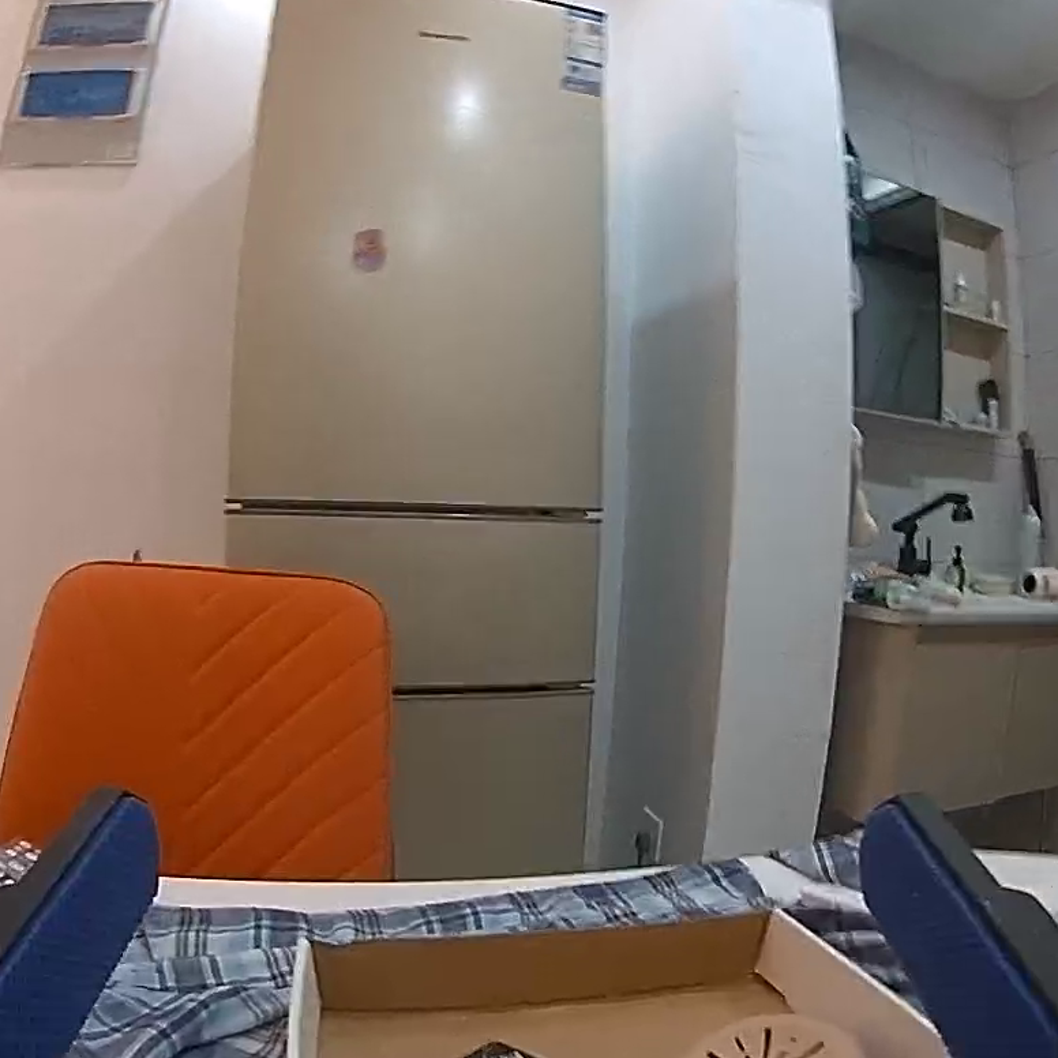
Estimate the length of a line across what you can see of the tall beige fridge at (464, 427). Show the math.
Physical size ≈ 51.4 cm
Opposite edges: (229, 421), (601, 431)
Size in the image = √((601 - 229)² + (431 - 421)²) = 372 px
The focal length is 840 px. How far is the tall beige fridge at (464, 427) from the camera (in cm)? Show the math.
Distance = focal length × physical size / size in the image = 840 × 51.4 / 372 = 116.1 cm
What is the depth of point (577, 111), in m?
1.145
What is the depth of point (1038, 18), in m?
1.523
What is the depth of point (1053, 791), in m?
1.807
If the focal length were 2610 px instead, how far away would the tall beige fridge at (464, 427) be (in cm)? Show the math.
Distance = focal length × physical size / size in the image = 2610 × 51.4 / 372 = 360.6 cm
